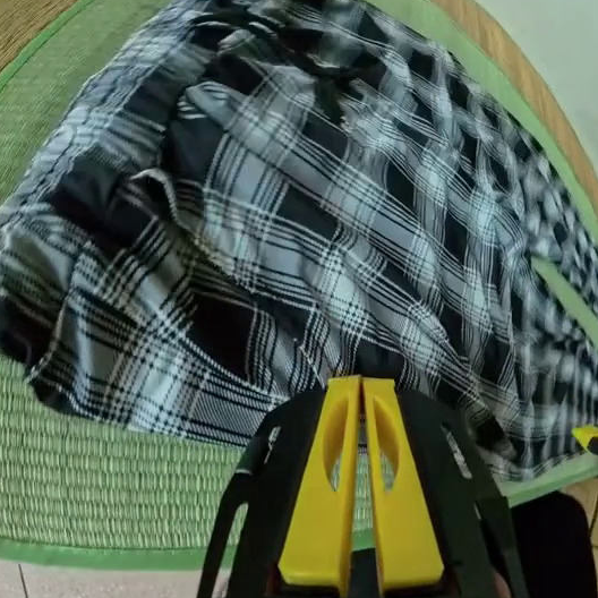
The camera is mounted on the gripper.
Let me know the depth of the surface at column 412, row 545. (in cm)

approximately 5.1 cm

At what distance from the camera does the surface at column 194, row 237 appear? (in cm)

approximately 15.5 cm

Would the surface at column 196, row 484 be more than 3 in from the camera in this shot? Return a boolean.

true

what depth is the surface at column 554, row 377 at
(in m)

approximately 0.314 m

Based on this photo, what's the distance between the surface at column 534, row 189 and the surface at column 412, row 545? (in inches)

approximately 19.3 in

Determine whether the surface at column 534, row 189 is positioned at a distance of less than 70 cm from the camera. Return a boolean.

true

